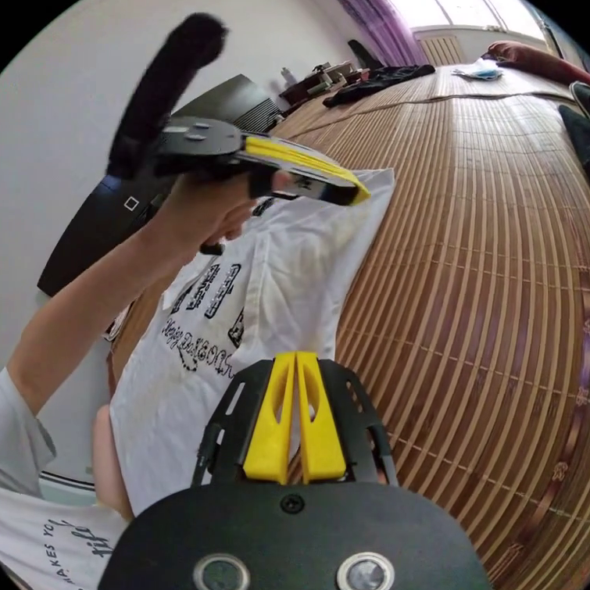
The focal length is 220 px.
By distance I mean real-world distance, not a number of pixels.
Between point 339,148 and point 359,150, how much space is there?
94 mm

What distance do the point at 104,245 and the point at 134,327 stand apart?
104.4 cm

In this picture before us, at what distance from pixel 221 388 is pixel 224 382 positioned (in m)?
0.011

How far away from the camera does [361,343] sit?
0.212 metres

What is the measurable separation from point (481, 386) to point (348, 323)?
145 mm

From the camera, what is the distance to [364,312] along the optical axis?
0.230 metres

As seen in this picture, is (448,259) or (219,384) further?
(219,384)

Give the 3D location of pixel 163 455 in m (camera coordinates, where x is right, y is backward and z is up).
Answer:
(-0.248, -0.294, -0.288)

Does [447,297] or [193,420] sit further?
[193,420]

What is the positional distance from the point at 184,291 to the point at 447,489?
66.1cm

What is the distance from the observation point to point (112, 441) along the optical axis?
464mm

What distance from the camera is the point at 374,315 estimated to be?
0.723 ft

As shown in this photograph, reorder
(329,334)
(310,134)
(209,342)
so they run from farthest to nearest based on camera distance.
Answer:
(310,134)
(209,342)
(329,334)

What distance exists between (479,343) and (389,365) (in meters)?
0.083

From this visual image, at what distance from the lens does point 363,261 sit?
0.270m

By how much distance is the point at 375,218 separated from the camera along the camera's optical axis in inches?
11.80

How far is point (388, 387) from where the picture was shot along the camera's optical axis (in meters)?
0.172

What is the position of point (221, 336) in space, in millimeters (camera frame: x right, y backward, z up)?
(-128, -365, -69)

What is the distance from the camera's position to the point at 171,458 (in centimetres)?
27.9

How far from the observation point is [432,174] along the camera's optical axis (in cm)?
28.2

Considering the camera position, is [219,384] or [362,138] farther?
[362,138]

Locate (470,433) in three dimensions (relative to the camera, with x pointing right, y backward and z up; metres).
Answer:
(0.134, -0.112, -0.097)

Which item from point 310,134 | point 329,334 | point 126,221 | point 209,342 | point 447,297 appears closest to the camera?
point 447,297
